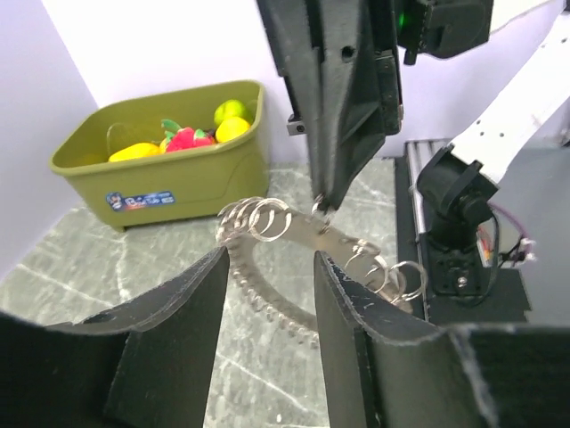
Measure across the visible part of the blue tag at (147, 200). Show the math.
Actual size ≈ 12.0 cm
Edges: (108, 202), (175, 200)
Apparent size = √((175 - 108)² + (202 - 200)²) = 67 px
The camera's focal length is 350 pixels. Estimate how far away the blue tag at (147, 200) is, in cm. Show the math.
Distance = focal length × actual size / apparent size = 350 × 12.0 / 67 = 62.7 cm
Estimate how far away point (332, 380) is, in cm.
9.1
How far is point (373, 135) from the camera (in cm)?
22.1
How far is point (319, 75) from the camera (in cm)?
18.4
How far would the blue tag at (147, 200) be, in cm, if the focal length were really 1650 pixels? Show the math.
Distance = focal length × actual size / apparent size = 1650 × 12.0 / 67 = 295.5 cm
